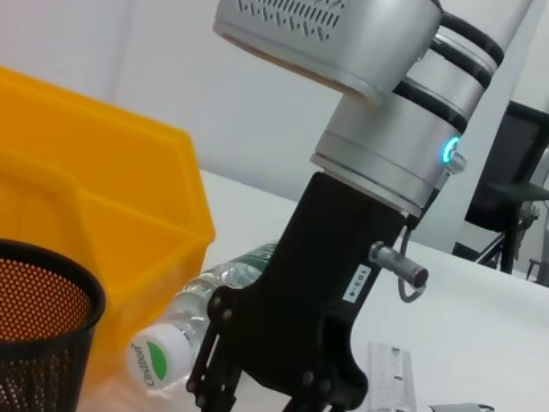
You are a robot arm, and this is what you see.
For this image, determine the depth of the spot at pixel [119, 297].
1) 59.9 centimetres
2) 41.0 centimetres
Answer: 2
Out of the spot at pixel [81, 225] and the spot at pixel [86, 145], which is closer in?
1) the spot at pixel [86, 145]
2) the spot at pixel [81, 225]
Answer: 2
What's the range from the camera to the spot at pixel [298, 80]?
1) 59.2 centimetres
2) 83.3 centimetres
3) 42.0 centimetres
Answer: 2
ok so the spot at pixel [50, 96] and the spot at pixel [475, 118], which one is further away from the camera in this shot
1) the spot at pixel [475, 118]
2) the spot at pixel [50, 96]
Answer: 1
Compute the depth of the spot at pixel [392, 188] in camera coordinates.
1) 23.2 centimetres
2) 46.1 centimetres
3) 32.7 centimetres
Answer: 3
